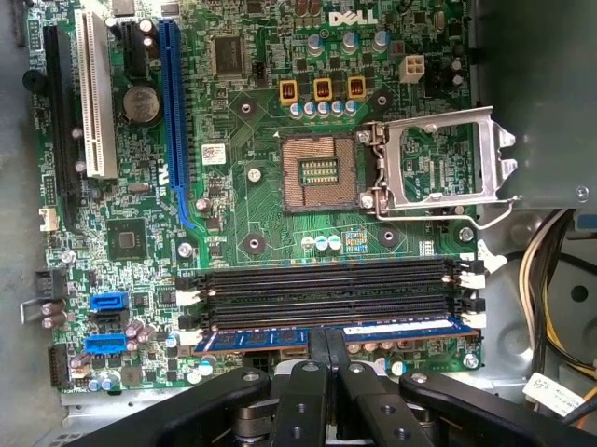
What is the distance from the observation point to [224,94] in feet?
0.669

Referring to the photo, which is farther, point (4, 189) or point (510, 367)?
point (510, 367)

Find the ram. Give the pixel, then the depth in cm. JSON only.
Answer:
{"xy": [373, 331], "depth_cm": 18.1}

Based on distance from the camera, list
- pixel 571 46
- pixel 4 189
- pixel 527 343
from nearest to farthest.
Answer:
pixel 571 46 < pixel 4 189 < pixel 527 343

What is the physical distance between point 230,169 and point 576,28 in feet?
0.536

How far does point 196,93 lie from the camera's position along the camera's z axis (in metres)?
0.204

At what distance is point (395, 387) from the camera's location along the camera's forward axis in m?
0.108

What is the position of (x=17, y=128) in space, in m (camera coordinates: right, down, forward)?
(-0.152, -0.054, 0.197)

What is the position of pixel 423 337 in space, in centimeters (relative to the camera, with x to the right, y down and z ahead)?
(5.8, 5.1, 17.1)

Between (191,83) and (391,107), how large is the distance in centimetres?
11.2

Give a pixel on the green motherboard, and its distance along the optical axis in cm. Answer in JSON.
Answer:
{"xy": [243, 214], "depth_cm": 20.6}

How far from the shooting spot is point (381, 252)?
0.207 metres

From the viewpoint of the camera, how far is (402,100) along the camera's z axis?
203 millimetres

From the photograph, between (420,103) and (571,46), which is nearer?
(571,46)

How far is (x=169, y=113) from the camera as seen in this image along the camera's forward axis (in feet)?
0.637

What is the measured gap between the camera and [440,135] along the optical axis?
20.4 centimetres

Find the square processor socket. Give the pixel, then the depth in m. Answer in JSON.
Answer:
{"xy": [317, 171], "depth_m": 0.204}

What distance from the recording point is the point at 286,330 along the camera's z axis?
0.194m

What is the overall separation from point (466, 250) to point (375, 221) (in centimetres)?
5.4

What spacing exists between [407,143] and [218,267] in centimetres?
12.6
